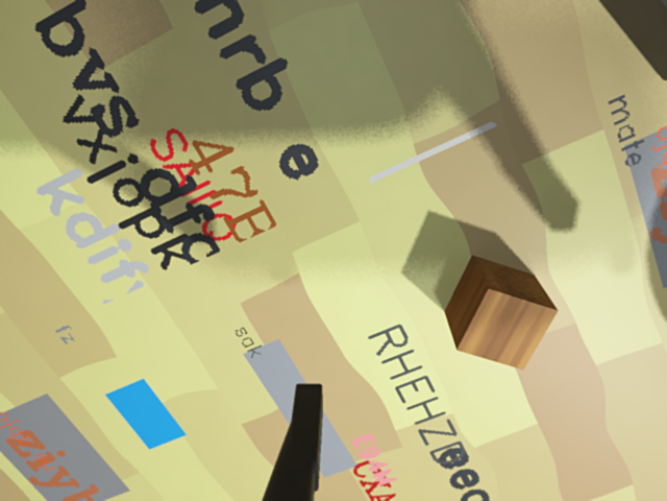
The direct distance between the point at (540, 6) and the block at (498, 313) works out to 0.078m.
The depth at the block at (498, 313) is 0.158m.
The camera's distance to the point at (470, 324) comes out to 0.160m.
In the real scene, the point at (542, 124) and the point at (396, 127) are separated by 0.039m, point to point.
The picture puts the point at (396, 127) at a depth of 0.158m.
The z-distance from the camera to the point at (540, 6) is 0.145m.
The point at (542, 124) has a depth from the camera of 0.157m.
